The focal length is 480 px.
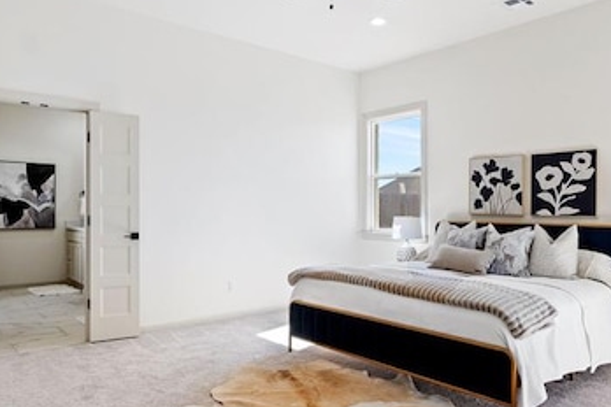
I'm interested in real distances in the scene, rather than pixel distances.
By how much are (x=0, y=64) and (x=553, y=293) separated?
4.68 metres

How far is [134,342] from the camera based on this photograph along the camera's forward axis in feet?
14.8

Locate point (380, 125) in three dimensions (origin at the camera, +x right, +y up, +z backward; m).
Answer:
(1.05, 1.07, -6.63)

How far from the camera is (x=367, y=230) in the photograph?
21.9 ft

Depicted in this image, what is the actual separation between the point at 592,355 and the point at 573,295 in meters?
0.40

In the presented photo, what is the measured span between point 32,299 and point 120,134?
3274mm

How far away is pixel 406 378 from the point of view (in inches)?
132

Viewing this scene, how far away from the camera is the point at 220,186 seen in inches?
215

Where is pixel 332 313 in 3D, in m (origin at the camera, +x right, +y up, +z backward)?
(0.22, -0.86, -3.76)

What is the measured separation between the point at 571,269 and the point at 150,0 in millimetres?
4355

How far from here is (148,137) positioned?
4972 millimetres

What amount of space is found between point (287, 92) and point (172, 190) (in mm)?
1926

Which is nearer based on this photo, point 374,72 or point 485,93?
point 485,93

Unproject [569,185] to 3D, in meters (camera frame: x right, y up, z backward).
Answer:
(2.52, 0.17, -4.46)

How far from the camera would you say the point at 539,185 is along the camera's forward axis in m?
4.68

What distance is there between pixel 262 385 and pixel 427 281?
1.33 meters

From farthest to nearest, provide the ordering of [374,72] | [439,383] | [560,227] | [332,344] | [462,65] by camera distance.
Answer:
[374,72]
[462,65]
[560,227]
[332,344]
[439,383]

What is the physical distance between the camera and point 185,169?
5.20m

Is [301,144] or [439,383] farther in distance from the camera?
[301,144]

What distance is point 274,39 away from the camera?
18.0 ft

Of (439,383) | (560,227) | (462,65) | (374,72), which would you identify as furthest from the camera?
(374,72)

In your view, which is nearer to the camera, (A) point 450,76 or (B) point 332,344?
(B) point 332,344

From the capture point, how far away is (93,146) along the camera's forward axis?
15.0 feet
